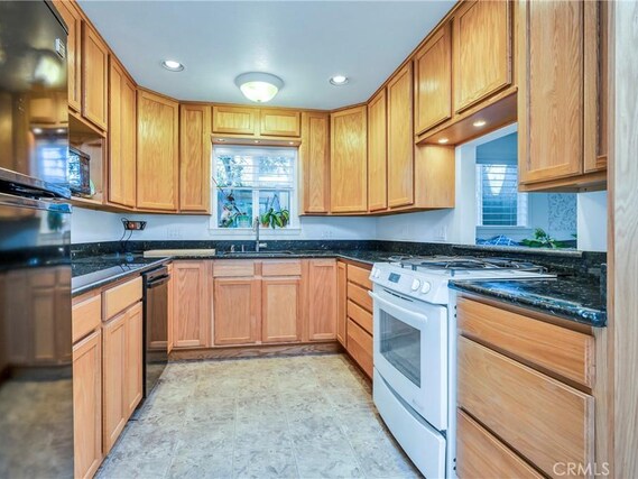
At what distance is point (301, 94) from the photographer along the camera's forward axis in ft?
10.4

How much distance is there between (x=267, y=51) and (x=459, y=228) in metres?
1.91

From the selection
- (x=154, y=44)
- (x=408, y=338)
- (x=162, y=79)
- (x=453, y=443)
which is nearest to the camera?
(x=453, y=443)

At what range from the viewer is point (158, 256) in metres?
3.02

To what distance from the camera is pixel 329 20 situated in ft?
6.86

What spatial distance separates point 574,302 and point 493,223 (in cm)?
423

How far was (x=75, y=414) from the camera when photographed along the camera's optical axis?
1.26 m

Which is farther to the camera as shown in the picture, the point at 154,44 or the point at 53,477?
the point at 154,44

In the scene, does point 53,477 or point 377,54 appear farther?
point 377,54

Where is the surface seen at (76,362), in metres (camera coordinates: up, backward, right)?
(-0.47, -1.27, -0.93)

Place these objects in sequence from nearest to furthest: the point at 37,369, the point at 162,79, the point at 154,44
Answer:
the point at 37,369 < the point at 154,44 < the point at 162,79

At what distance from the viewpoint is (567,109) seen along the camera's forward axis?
4.01ft

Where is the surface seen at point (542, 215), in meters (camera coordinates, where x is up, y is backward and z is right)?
(0.32, -4.84, 3.05)

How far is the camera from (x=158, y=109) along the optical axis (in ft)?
10.3

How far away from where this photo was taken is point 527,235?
4.90m

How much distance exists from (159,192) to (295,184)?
142 centimetres

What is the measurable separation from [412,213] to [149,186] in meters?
2.47

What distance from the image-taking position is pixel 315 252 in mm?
3541

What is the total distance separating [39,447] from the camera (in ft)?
2.83

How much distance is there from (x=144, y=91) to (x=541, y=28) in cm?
299

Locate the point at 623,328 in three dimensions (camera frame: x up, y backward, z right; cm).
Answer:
(-22, -89, 76)

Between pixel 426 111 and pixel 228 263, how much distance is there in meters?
2.03

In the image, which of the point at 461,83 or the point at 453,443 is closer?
the point at 453,443
